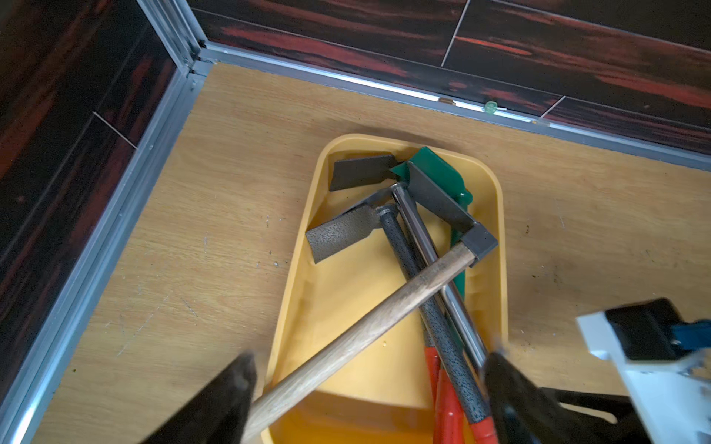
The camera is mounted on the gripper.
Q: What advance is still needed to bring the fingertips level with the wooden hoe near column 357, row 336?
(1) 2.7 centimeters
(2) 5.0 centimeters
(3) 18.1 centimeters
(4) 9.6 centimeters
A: 4
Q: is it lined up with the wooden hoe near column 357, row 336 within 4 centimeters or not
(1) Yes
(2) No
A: 2
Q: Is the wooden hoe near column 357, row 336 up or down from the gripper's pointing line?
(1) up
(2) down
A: 2
